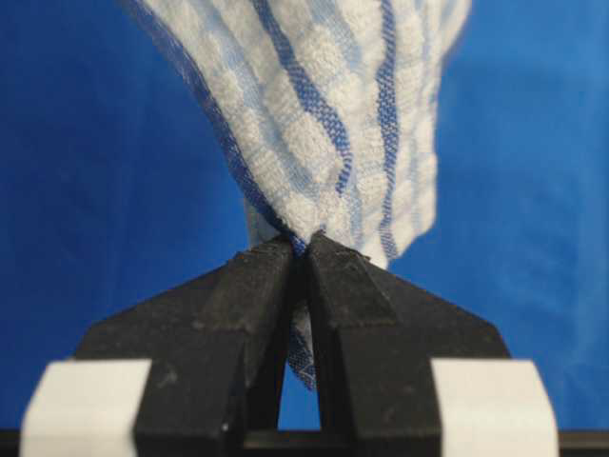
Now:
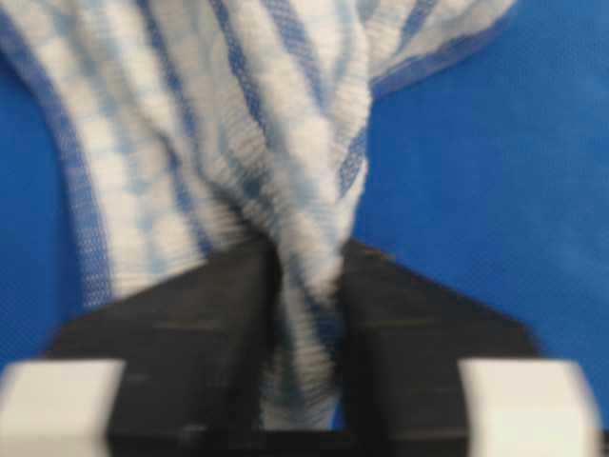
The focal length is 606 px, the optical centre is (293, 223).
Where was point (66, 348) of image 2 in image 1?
on the gripper
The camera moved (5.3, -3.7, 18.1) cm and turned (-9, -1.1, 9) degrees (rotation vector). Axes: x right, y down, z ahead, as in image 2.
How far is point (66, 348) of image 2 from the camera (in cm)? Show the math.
In image 1: it moves with the camera, so can't triangulate
Depth by eye: about 9.1 cm
